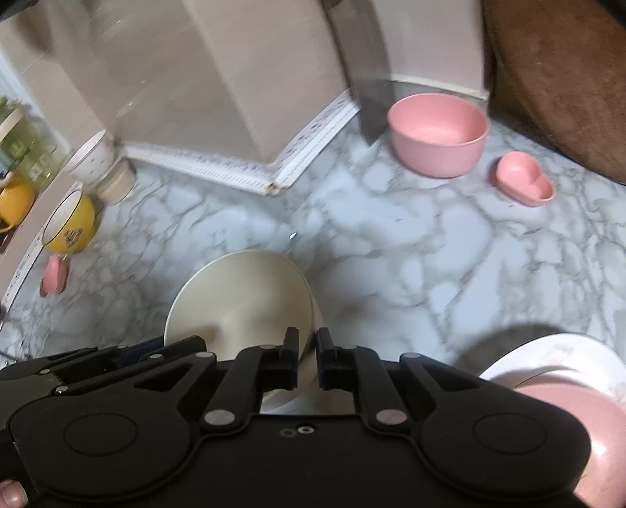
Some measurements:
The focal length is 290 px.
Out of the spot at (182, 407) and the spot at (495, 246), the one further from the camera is the spot at (495, 246).
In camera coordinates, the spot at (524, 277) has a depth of 21 cm.
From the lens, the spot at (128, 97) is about 28 cm away.
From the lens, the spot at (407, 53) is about 28 cm away.
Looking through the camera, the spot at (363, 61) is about 26 cm away.
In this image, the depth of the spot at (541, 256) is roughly 21 cm.
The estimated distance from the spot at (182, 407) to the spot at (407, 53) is 41 cm.
